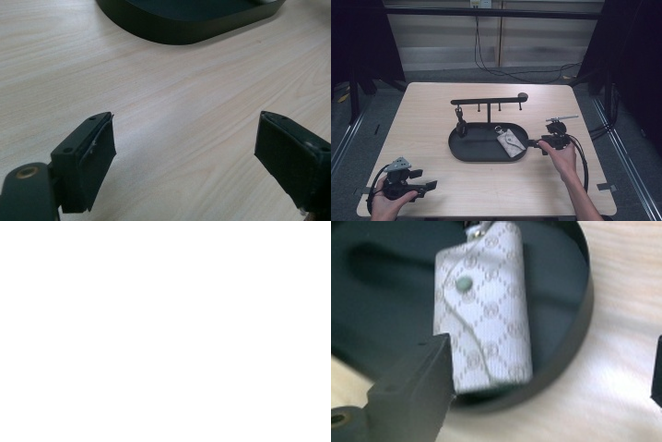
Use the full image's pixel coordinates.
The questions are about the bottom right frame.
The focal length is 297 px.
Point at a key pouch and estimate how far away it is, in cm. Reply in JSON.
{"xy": [486, 307], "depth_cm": 17.0}
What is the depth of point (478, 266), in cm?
18.3
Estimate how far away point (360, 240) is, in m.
0.27
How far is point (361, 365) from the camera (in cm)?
21.6
